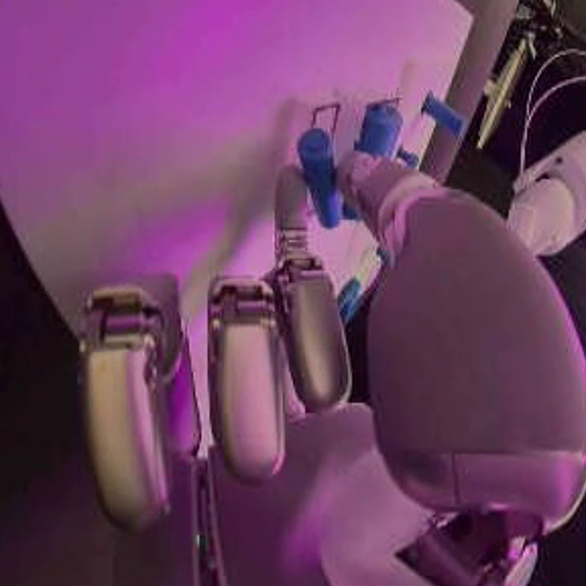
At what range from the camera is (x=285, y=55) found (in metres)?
0.095

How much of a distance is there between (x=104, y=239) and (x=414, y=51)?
0.214 metres

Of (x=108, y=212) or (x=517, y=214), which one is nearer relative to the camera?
(x=108, y=212)

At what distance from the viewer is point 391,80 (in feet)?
0.517

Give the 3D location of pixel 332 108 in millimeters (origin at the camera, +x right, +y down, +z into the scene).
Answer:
(17, -69, 115)

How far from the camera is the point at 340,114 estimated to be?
0.121m

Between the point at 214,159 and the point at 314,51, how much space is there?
0.059m

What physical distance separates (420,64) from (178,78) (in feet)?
0.643

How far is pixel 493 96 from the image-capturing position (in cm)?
110.7

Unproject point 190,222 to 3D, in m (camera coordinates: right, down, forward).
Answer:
(-0.043, -0.022, 0.110)

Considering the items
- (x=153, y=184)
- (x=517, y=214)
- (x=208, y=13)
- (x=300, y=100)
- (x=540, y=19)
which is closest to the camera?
(x=208, y=13)

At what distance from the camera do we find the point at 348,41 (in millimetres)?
112

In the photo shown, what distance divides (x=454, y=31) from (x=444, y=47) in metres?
0.025

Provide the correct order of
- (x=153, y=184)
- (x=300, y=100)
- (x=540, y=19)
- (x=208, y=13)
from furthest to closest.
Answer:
(x=540, y=19) > (x=300, y=100) > (x=153, y=184) > (x=208, y=13)

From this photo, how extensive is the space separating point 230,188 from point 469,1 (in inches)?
11.52

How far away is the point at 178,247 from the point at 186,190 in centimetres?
2.1

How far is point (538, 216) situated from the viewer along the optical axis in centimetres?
25.2

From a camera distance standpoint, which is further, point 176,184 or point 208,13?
point 176,184

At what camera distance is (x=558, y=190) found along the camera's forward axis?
0.236 meters

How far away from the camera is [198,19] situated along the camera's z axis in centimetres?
6.5

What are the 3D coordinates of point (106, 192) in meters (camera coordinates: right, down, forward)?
(-0.061, -0.023, 0.076)

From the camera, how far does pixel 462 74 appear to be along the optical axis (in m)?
0.278

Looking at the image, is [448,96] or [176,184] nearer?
[176,184]
